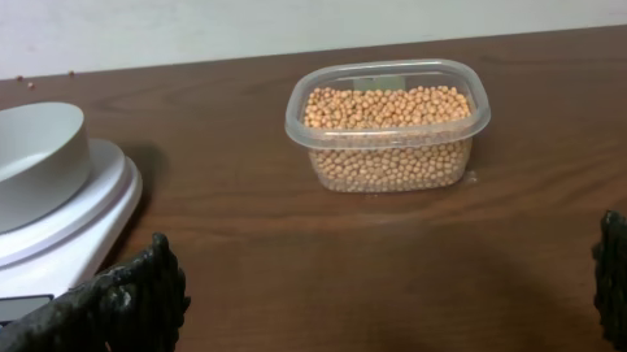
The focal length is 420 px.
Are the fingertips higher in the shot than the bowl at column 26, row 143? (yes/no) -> No.
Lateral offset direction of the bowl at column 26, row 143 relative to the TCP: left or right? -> Left.
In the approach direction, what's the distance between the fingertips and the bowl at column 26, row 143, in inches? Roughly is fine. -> Around 9 inches.
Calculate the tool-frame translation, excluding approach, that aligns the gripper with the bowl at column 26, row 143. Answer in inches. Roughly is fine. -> Left: 12 inches, down: 4 inches.
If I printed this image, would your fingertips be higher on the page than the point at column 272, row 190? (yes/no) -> No.
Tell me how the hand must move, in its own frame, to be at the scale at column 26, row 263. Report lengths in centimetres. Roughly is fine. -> Left: 24 centimetres, down: 14 centimetres, forward: 15 centimetres.
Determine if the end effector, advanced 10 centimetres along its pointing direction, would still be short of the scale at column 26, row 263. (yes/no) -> Yes.
